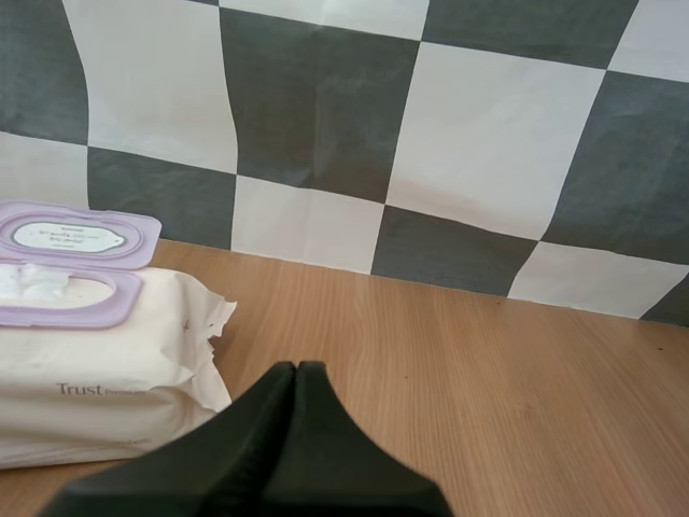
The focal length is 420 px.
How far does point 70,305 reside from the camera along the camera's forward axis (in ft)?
0.746

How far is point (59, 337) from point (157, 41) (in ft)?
0.880

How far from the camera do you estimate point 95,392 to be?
8.01 inches

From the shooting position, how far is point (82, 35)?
0.369 meters

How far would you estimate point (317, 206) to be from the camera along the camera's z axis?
43.3cm

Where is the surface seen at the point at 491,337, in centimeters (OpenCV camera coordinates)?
(13.9, 7.2, 40.2)

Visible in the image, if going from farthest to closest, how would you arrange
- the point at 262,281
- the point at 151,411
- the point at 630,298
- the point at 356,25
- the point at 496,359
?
the point at 630,298 > the point at 262,281 > the point at 496,359 > the point at 356,25 > the point at 151,411

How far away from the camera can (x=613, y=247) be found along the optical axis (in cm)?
41.4

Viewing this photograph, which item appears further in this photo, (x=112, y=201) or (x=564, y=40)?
(x=112, y=201)

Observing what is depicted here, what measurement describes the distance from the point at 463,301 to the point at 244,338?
0.237 metres

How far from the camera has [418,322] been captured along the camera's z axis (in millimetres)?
403

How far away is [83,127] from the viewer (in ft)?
1.367

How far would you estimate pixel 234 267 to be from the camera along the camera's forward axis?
433 mm

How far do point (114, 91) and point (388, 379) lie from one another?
36.9 cm

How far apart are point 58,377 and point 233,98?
26.9 centimetres

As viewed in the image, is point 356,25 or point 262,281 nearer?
point 356,25

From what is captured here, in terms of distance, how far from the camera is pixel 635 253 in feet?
1.364

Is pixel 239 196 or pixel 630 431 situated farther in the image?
pixel 239 196

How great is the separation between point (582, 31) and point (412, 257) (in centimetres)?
24.7

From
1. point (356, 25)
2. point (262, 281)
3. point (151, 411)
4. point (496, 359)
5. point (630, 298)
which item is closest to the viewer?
point (151, 411)

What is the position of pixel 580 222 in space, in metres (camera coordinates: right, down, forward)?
(0.227, -0.039, 0.402)

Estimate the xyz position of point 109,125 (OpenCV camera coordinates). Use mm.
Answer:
(-239, -138, 416)

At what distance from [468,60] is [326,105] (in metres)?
0.121
